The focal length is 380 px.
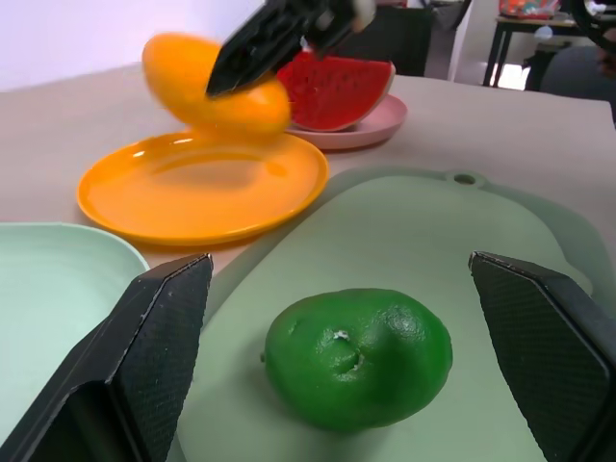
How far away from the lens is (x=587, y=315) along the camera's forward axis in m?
0.06

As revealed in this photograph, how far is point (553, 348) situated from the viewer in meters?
0.07

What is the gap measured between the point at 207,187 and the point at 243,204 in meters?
0.04

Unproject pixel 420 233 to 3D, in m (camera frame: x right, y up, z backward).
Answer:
(0.079, 0.000, -0.265)

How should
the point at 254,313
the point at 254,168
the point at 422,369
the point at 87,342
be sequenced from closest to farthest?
the point at 87,342 < the point at 422,369 < the point at 254,313 < the point at 254,168

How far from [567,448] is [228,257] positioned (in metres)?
0.20

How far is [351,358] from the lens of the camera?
0.11m

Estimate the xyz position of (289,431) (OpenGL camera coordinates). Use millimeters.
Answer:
(-7, -76, -144)

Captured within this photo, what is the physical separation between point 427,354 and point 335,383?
0.101 feet

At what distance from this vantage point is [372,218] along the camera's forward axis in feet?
0.92

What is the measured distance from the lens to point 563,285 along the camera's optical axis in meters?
0.07

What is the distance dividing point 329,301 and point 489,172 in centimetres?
28.1

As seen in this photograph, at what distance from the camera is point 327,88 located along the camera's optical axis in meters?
0.39

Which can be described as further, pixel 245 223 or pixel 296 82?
pixel 296 82

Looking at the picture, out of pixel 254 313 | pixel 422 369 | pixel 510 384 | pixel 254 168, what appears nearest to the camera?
pixel 510 384

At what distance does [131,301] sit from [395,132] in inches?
15.12

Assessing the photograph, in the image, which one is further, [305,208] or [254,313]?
[305,208]

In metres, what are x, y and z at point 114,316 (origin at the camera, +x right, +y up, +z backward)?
(-0.033, -0.014, -0.065)

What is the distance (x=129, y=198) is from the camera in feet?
0.96

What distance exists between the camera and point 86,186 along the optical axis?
0.956ft

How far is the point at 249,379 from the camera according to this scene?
160 millimetres

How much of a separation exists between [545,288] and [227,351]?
5.43 inches

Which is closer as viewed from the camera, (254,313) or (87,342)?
(87,342)
